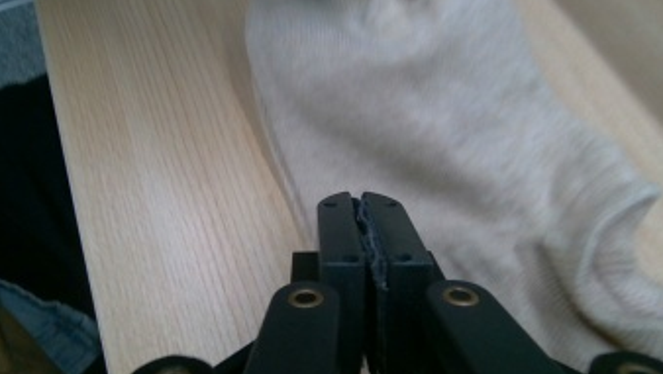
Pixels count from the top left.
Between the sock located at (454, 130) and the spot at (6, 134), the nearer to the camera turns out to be the sock located at (454, 130).
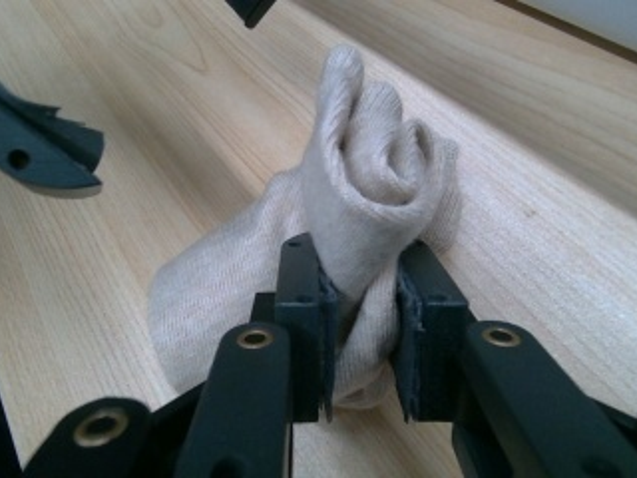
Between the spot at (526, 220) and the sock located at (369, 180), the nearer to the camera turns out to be the sock located at (369, 180).
